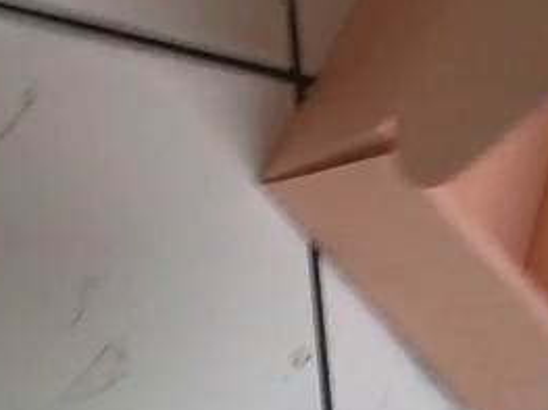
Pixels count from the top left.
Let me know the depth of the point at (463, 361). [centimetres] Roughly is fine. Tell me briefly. Roughly 22 centimetres.
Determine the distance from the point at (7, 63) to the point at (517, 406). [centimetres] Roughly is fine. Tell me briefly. About 16 centimetres apart.
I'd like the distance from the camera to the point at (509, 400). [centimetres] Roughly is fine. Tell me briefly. I'd estimate 22 centimetres.
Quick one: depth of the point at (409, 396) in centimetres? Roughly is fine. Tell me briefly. Its depth is about 22 centimetres.
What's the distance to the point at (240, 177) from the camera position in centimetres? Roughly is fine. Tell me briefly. Depth: 19 centimetres.
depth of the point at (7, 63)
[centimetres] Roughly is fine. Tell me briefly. Approximately 15 centimetres.
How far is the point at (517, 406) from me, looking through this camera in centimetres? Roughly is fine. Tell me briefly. The depth is 22 centimetres.
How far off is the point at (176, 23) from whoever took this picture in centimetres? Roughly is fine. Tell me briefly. 19 centimetres, roughly.
